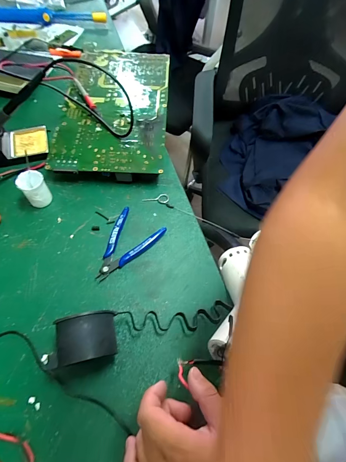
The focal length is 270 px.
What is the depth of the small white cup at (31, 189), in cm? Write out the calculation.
Edges: (21, 172), (48, 205)
Actual size ≈ 6.8 cm
Size in the image = √((48 - 21)² + (205 - 172)²) = 43 px
Distance = focal length · actual size / size in the image = 270 · 6.8 / 43 = 42.7 cm
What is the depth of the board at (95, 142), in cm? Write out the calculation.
Edges: (109, 50), (110, 173)
Actual size ≈ 24.1 cm
Size in the image = √((110 - 109)² + (173 - 50)²) = 123 px
Distance = focal length · actual size / size in the image = 270 · 24.1 / 123 = 52.9 cm
